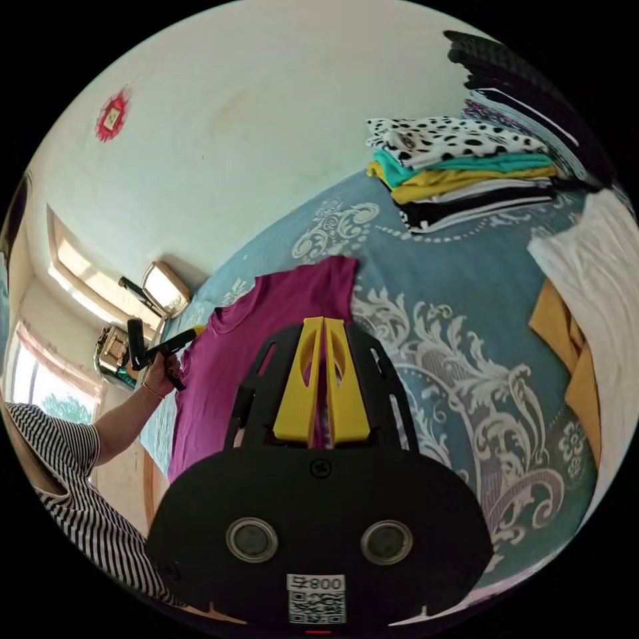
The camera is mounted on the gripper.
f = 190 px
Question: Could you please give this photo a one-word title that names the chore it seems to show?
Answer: Laundry

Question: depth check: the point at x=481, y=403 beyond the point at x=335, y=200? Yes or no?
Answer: no

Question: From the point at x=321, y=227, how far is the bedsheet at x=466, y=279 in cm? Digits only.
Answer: 36.5

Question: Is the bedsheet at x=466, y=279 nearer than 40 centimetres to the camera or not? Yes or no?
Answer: yes

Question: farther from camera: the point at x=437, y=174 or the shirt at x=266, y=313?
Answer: shirt at x=266, y=313

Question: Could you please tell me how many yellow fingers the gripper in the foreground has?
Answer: The gripper in the foreground has two yellow fingers.

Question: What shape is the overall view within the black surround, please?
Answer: Round, like a circle

